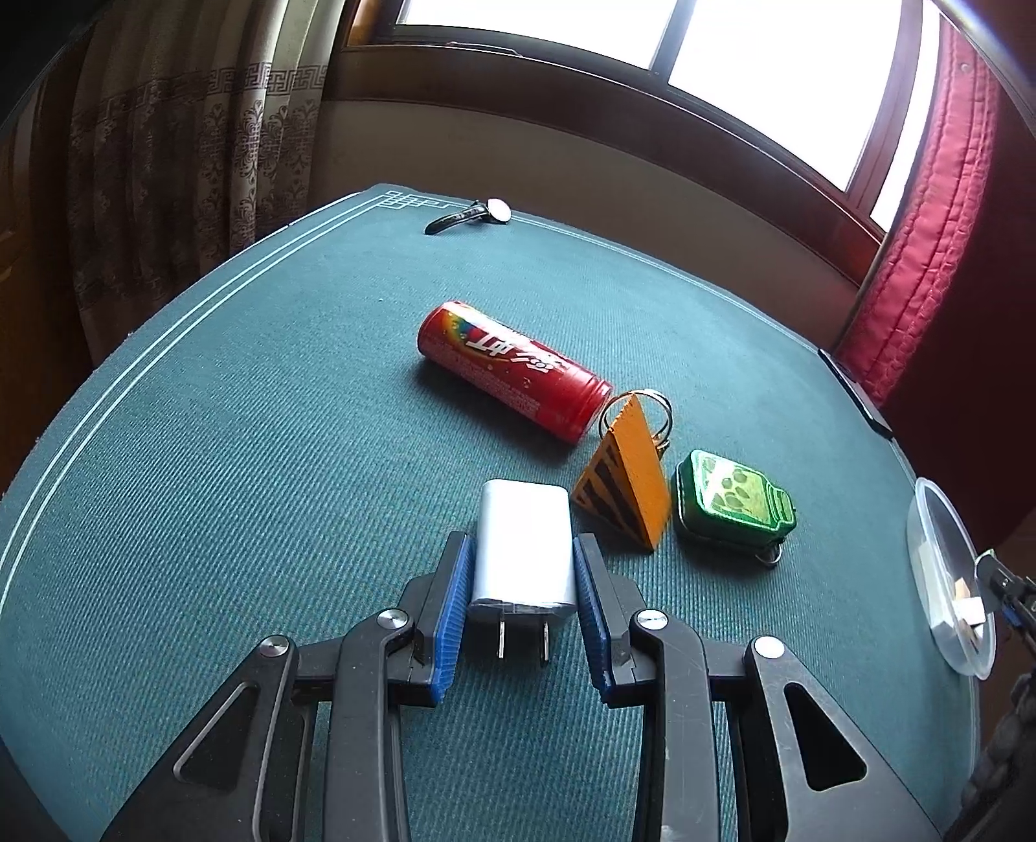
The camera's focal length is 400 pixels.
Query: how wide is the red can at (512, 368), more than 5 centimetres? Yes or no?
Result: no
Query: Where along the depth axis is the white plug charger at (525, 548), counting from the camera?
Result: 11.0 centimetres
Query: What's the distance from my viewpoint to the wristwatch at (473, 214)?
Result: 34.1 centimetres
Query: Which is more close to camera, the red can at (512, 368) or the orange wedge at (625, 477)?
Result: the orange wedge
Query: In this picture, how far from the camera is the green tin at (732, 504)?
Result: 15.3 centimetres
